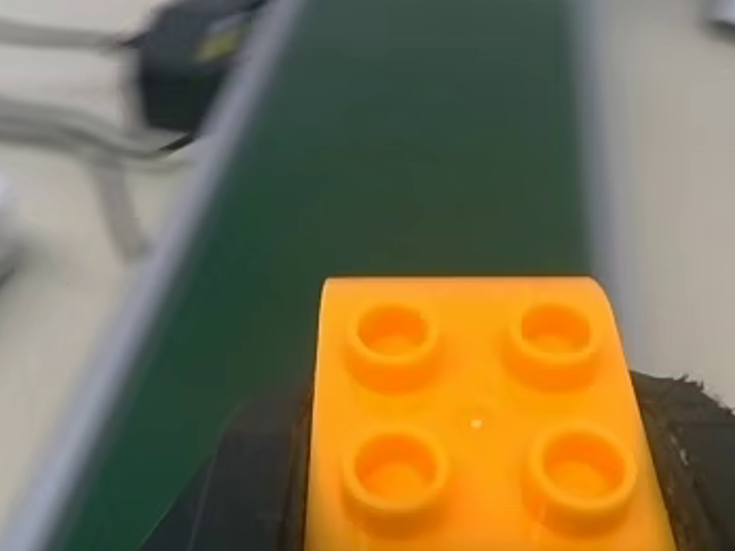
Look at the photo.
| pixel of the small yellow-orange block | column 476, row 446 |
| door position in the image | not in frame |
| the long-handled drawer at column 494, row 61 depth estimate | long-handled drawer not visible |
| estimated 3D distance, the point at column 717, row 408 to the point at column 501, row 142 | 149mm |
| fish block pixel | not found |
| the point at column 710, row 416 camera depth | 77mm |
